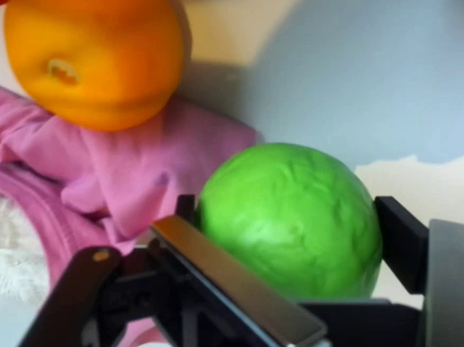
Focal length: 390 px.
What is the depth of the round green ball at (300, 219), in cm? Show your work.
True size ≈ 6.5 cm
Endpoints: (225, 162), (377, 277)
Size in pixels = √((377 - 225)² + (277 - 162)²) = 191 px
Distance from the camera = focal length · true size / size in pixels = 390 · 6.5 / 191 = 13.3 cm
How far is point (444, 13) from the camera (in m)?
0.16
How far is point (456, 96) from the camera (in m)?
0.18
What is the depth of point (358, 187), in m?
0.14
